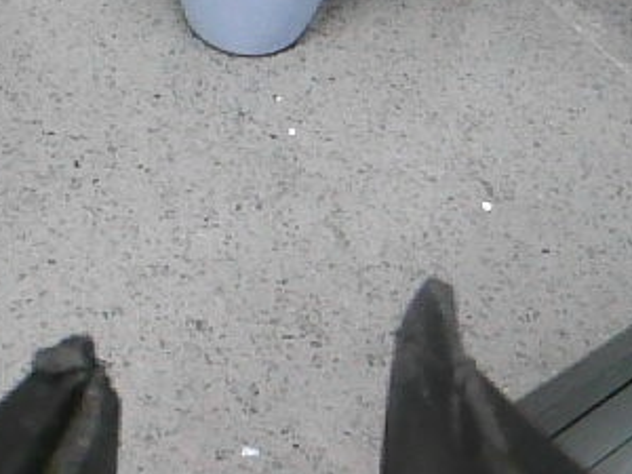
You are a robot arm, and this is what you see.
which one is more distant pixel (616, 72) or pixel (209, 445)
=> pixel (616, 72)
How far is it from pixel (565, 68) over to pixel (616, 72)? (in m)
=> 0.02
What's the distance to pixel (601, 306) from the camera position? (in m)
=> 0.38
